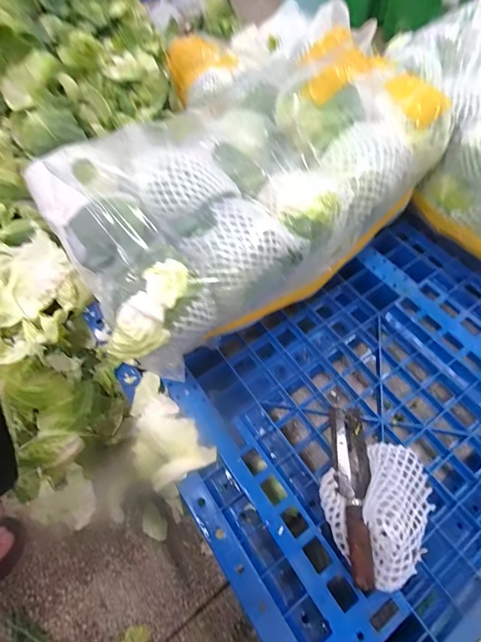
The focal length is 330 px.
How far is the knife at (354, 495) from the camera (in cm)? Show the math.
Edge pixels: (346, 410), (364, 591)
Physical size across the line of sight ≈ 28.2 cm
Size in pixels = sqrt((364 - 346)^2 + (591 - 410)^2) = 182 px
Distance = focal length * physical size / size in pixels = 330 * 28.2 / 182 = 51.1 cm
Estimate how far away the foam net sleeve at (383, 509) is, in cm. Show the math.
Edge pixels: (382, 442), (383, 592)
Physical size across the line of sight ≈ 21.4 cm
Size in pixels = sqrt((383 - 382)^2 + (592 - 442)^2) = 150 px
Distance = focal length * physical size / size in pixels = 330 * 21.4 / 150 = 47.1 cm
